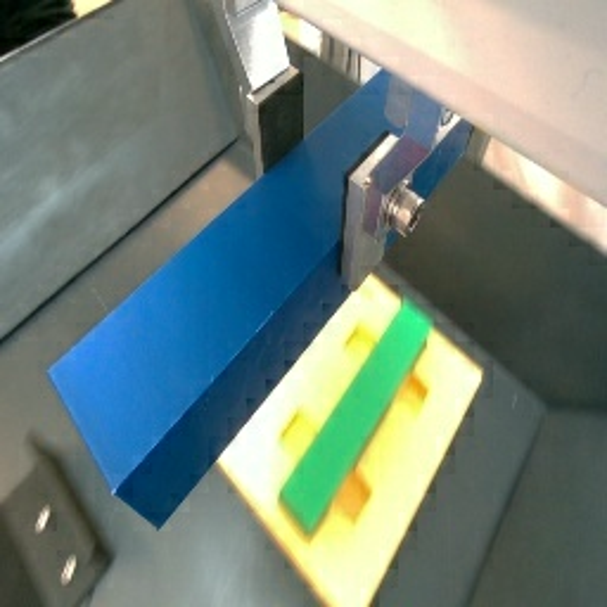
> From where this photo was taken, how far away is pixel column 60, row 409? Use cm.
The distance from the camera to pixel column 60, row 409 is 42.8 cm.
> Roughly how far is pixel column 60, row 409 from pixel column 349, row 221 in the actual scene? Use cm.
The distance from pixel column 60, row 409 to pixel column 349, row 221 is 44.3 cm.
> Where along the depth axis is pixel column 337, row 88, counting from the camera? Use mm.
From where the picture was taken, pixel column 337, row 88 is about 455 mm away.
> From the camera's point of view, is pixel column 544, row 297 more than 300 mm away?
Yes
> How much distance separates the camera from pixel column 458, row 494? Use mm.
Relative to the camera, pixel column 458, row 494 sits at a depth of 393 mm.
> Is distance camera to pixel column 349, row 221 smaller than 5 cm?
No
